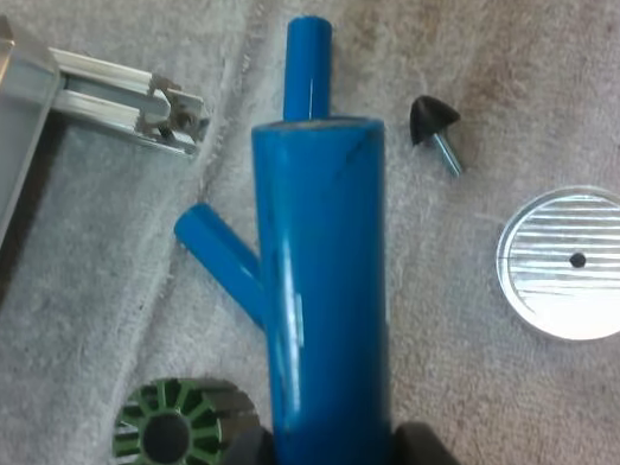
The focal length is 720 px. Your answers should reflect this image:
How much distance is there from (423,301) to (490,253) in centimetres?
3.0

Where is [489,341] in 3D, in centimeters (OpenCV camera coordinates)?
(6.5, 3.9, 26.0)

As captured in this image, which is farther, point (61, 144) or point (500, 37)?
point (61, 144)

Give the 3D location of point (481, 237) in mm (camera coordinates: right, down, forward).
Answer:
(64, 2, 268)

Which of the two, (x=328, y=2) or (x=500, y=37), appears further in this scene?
(x=328, y=2)

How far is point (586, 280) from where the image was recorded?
23.0cm

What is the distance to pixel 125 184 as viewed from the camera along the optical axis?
1.019ft

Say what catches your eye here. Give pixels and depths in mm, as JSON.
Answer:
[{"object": "small dark cone", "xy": [435, 120], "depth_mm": 266}]

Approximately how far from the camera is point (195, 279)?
29.3 centimetres

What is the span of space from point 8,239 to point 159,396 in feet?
0.40

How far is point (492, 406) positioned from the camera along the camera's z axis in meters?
0.26

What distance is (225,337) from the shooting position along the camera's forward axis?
0.28 meters

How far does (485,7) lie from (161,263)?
0.16m

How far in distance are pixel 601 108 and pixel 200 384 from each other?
175 millimetres

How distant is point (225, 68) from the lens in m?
0.31

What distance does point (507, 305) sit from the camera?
0.857 ft

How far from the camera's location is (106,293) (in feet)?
0.99

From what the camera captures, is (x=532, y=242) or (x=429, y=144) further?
(x=429, y=144)
